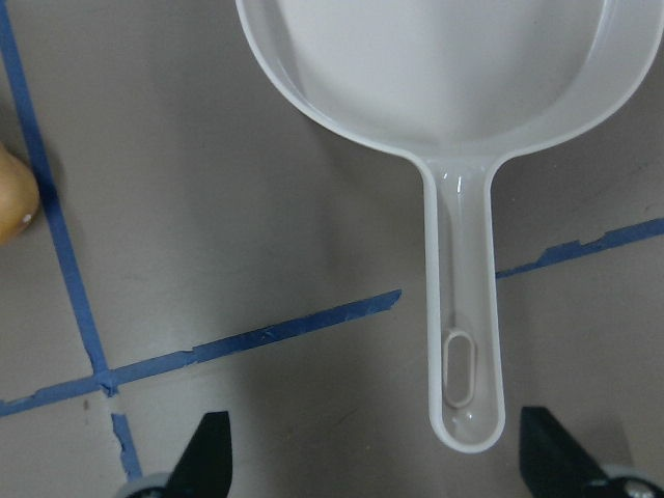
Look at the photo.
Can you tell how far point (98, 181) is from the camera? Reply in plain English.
In this image, the depth of point (98, 181) is roughly 28.2 centimetres.
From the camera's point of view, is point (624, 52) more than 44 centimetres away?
No.
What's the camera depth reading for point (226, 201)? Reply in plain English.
The estimated depth of point (226, 201) from the camera is 28.4 centimetres.
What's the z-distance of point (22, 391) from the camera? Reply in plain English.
The depth of point (22, 391) is 28.7 centimetres.
